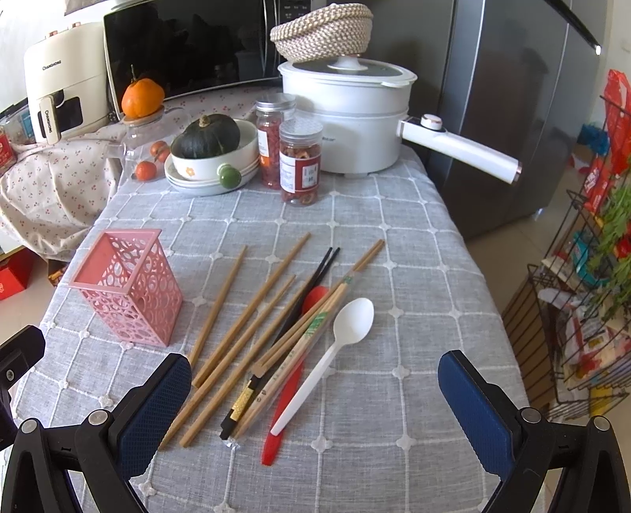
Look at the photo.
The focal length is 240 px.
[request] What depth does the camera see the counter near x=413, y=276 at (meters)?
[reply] 0.341
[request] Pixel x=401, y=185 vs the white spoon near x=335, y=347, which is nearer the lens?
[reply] white spoon near x=335, y=347
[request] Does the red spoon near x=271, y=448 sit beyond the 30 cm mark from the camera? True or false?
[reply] False
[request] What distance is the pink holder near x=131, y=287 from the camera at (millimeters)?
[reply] 197
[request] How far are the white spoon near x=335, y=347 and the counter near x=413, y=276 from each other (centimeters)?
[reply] 14.4
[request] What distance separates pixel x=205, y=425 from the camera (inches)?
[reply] 8.4
